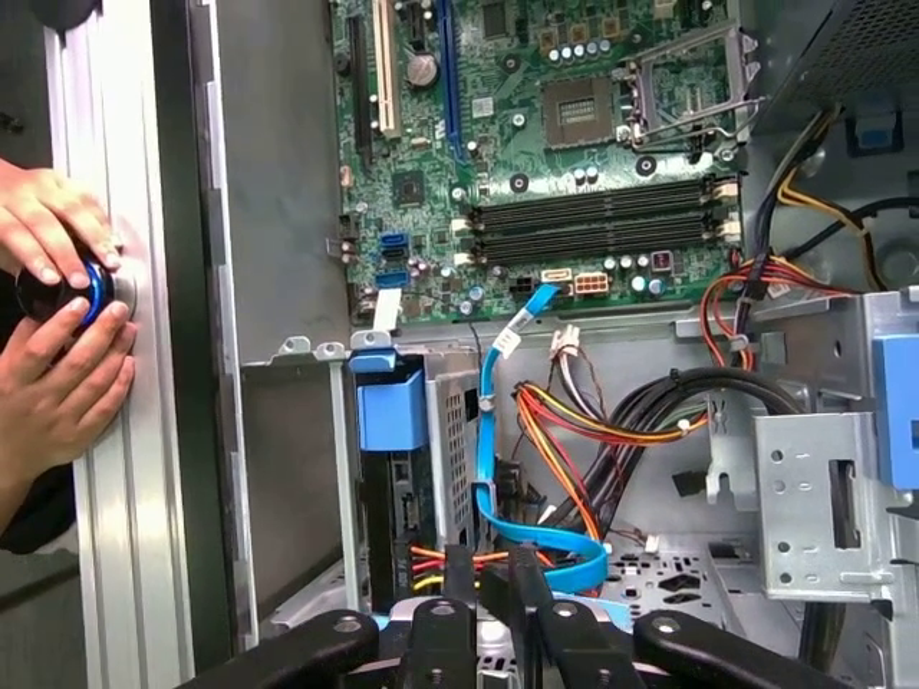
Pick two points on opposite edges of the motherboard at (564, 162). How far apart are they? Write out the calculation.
Real span ≈ 24.2 cm
Edge pixels: (341, 162), (734, 162)
Span in pixels = 734 - 341 = 393 px
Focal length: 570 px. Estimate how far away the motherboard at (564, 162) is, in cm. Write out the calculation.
Distance = focal length * real span / span in pixels = 570 * 24.2 / 393 = 35.1 cm
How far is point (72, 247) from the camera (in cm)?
41.6
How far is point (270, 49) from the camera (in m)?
0.32
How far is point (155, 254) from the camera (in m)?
0.45
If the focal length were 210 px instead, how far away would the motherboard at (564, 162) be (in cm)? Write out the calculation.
Distance = focal length * real span / span in pixels = 210 * 24.2 / 393 = 12.9 cm
